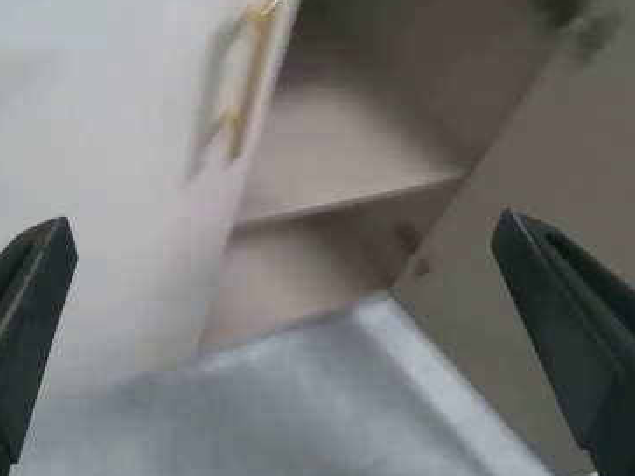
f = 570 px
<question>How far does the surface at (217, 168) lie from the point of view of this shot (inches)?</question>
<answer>~19.5 in</answer>
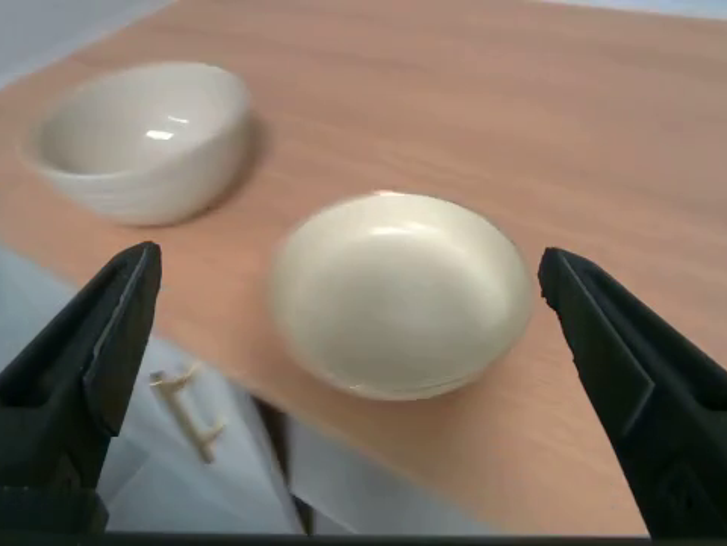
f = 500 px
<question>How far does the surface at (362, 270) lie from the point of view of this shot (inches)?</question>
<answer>~12.2 in</answer>
